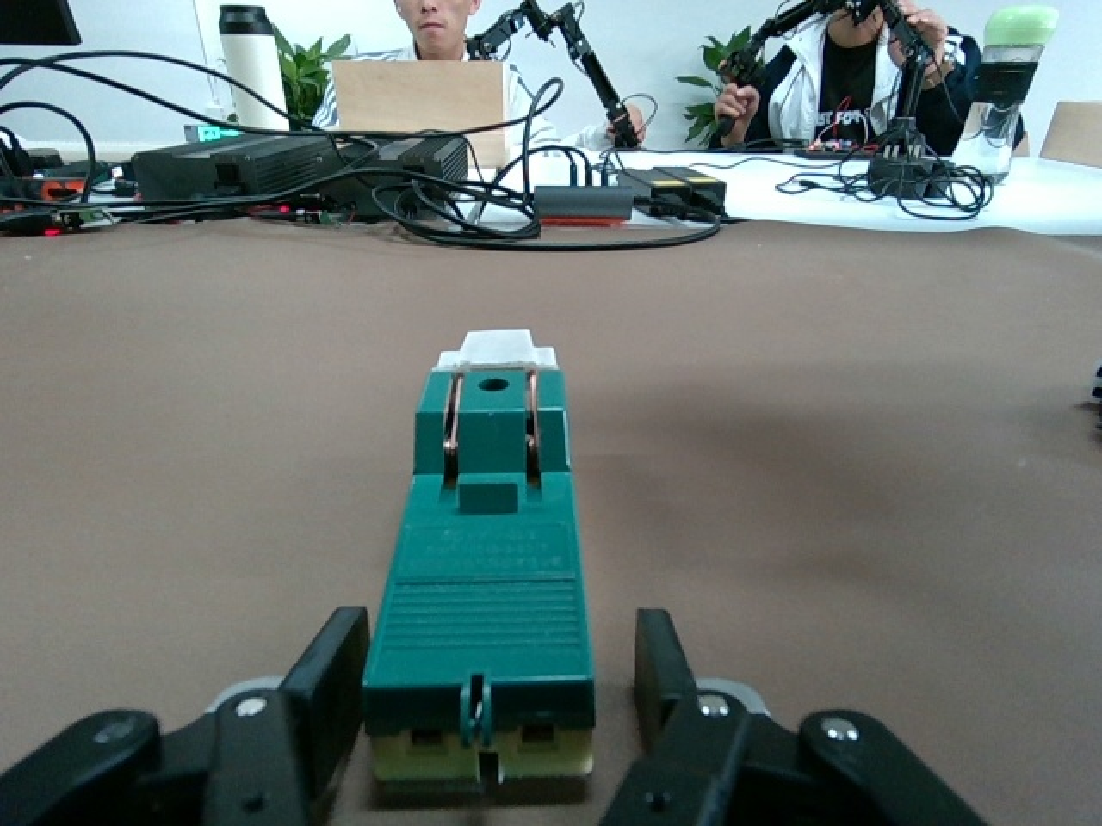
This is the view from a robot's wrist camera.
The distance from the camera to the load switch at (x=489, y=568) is 14.8 cm.
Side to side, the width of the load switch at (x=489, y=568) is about 4.3 cm.
